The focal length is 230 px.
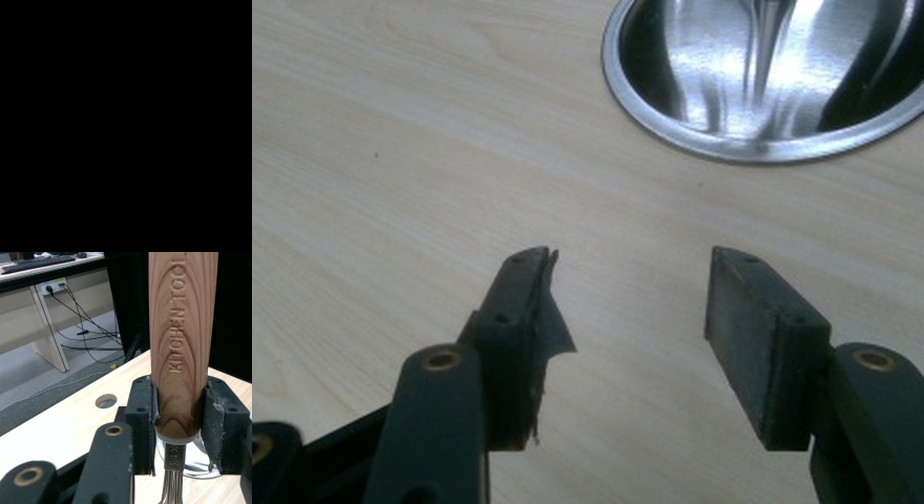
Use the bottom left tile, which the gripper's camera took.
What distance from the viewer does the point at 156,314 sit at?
0.085 meters

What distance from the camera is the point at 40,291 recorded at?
1.510 m

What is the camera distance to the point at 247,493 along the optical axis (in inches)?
2.64

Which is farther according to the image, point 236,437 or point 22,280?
point 22,280

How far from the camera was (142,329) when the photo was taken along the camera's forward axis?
148.9cm

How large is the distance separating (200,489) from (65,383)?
1509 mm

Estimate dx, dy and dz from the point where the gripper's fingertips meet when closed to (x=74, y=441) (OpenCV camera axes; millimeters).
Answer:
(-124, 116, 345)

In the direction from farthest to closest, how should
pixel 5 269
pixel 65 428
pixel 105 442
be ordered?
pixel 5 269, pixel 65 428, pixel 105 442

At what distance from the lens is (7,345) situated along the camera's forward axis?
154.0 centimetres

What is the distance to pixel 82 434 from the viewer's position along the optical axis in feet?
1.530

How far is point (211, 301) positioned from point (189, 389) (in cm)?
3.5

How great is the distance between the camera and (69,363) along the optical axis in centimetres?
196.1

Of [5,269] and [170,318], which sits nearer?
[170,318]

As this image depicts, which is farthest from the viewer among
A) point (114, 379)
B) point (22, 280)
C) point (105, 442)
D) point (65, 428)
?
point (22, 280)

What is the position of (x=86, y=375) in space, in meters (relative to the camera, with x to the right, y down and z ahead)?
(-0.291, -0.020, 1.785)

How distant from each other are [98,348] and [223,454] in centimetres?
206.6

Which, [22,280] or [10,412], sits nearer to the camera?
[22,280]

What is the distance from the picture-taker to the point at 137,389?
0.306 feet

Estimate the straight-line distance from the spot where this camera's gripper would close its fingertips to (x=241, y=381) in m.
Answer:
0.466

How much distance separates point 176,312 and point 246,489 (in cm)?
6.5

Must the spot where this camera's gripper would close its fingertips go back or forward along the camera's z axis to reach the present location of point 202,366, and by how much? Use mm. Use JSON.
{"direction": "back", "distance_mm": 22}

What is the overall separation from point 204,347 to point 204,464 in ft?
1.113

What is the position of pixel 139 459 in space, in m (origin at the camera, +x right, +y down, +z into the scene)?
(0.005, 0.028, 0.080)

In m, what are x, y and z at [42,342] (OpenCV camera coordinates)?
(-0.645, -0.276, 1.886)

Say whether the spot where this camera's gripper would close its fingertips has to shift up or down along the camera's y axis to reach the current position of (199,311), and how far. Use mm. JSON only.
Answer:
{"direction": "up", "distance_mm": 31}

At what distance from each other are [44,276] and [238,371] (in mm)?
1097

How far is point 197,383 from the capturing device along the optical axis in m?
0.090
